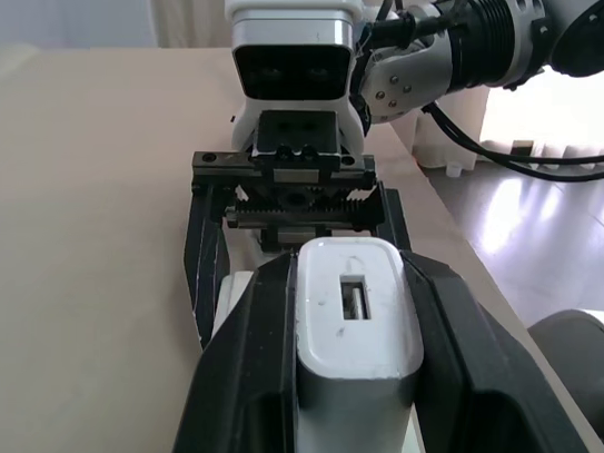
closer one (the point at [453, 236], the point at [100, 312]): the point at [100, 312]
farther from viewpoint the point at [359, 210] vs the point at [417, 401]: the point at [359, 210]
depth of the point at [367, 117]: 238 mm
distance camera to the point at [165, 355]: 166 mm
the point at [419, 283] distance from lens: 82 mm
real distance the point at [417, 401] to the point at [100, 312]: 153 mm
